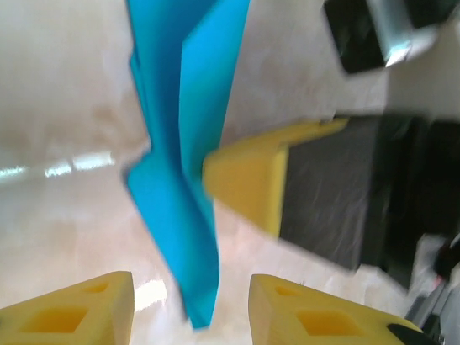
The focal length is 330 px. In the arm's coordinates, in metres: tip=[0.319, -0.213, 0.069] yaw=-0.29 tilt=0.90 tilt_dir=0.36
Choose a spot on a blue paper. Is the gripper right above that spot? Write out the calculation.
Blue paper: pixel (188, 7)
Spot straight below the gripper: (95, 256)
Offset right in the picture ≈ 0.046 m
Offset up in the picture ≈ 0.118 m
Picture right, in the arm's axes = (cos(yaw), sin(yaw)) = (cos(-0.29), sin(-0.29)) = (0.958, -0.286)
Picture up, in the arm's axes = (-sin(yaw), cos(yaw)) = (0.286, 0.958)
Move = offset right × picture right + offset up × picture up = 0.046 × (0.958, -0.286) + 0.118 × (0.286, 0.958) = (0.078, 0.100) m
New position = tip + move = (0.319, -0.213) + (0.078, 0.100) = (0.397, -0.113) m
Length of the move = √(0.078² + 0.100²) = 0.127 m
Lined up (within 0.02 m)? 0.127 ≥ 0.02, so no
